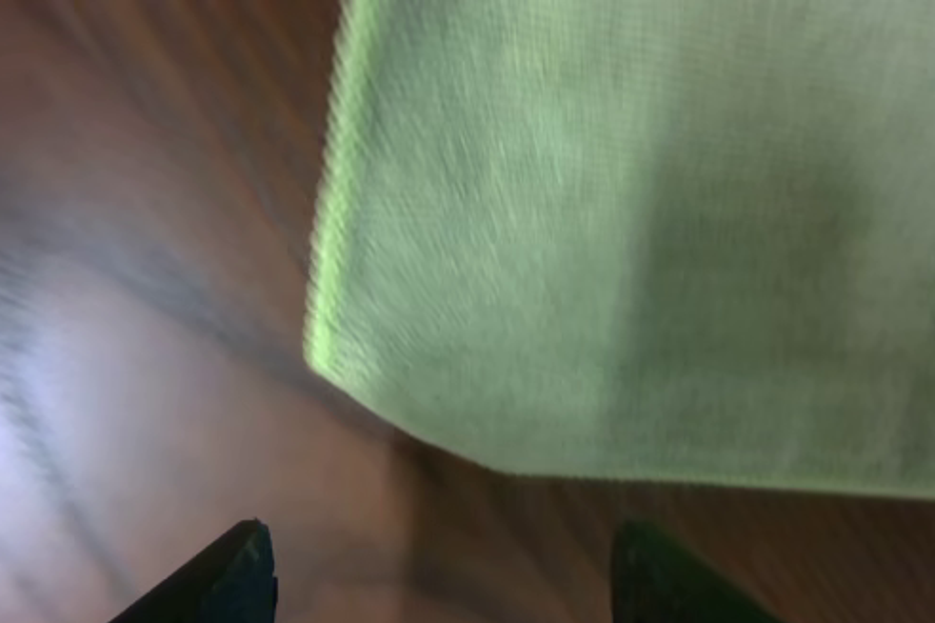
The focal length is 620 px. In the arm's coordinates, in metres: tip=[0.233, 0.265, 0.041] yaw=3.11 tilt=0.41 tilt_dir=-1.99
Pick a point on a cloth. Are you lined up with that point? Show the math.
Cloth: pixel (682, 239)
Spot straight below the gripper: (399, 475)
Error right in the image ≈ 0.069 m
Error up in the image ≈ 0.056 m
Image right, in the arm's axes = (cos(yaw), sin(yaw)) = (cos(3.11), sin(3.11)) = (-1.000, 0.032)
Image up, in the arm's axes = (-sin(yaw), cos(yaw)) = (-0.032, -1.000)
Move = error right × image right + error up × image up = 0.069 × (-1.000, 0.032) + 0.056 × (-0.032, -1.000) = (-0.071, -0.054) m
New position = tip + move = (0.233, 0.265) + (-0.071, -0.054) = (0.162, 0.211) m
Length of the move = √((-0.071)² + (-0.054)²) = 0.089 m
Lined up (within 0.02 m)? 0.089 ≥ 0.02, so no
